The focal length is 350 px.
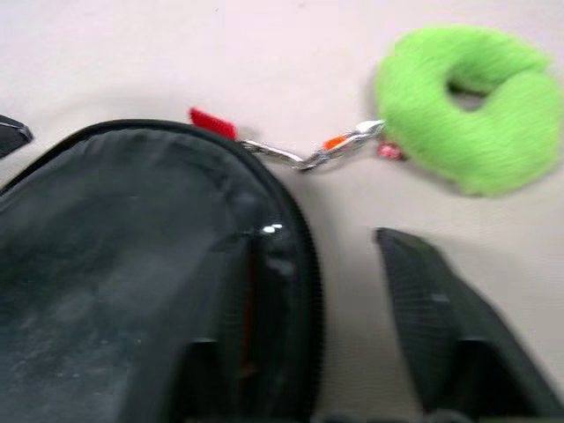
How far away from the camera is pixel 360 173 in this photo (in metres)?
0.136

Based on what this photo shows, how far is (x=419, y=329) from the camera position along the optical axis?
0.229 ft

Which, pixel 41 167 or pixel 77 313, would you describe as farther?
pixel 41 167

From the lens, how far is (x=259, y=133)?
15.9cm

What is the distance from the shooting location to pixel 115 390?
8.4 centimetres

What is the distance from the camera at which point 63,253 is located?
111 mm

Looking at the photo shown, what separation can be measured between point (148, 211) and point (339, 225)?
0.065 m

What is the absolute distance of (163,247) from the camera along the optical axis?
10.3cm

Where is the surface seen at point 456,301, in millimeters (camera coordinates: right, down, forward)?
(33, 17, 64)

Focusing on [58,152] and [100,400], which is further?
[58,152]

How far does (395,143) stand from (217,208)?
71 mm

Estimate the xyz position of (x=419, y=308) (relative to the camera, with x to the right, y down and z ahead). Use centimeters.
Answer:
(2.9, 2.0, 7.0)

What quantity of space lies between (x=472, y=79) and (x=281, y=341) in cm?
12.0

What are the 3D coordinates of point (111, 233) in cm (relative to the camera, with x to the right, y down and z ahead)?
(-5.3, 0.7, 11.0)

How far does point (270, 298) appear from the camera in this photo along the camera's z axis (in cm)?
8.6

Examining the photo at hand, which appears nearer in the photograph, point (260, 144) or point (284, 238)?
point (284, 238)

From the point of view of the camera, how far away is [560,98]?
0.117 meters

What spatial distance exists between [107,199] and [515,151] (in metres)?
0.132

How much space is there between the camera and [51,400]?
88mm

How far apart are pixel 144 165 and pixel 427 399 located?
105 mm

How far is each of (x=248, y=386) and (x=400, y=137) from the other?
3.81 inches
